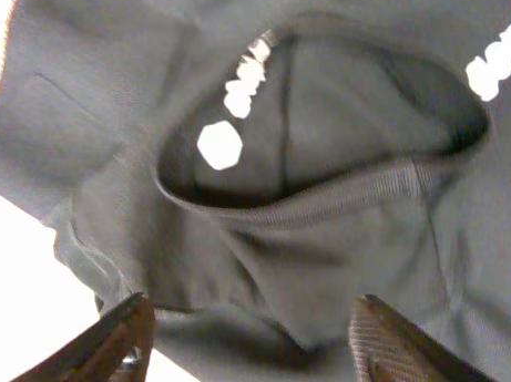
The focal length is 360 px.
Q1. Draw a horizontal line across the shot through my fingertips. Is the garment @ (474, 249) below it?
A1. no

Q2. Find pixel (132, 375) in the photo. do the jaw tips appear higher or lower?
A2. higher

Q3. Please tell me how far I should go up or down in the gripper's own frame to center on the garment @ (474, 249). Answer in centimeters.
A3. 2.1 centimeters down

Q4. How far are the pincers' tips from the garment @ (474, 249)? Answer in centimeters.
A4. 11.5 centimeters

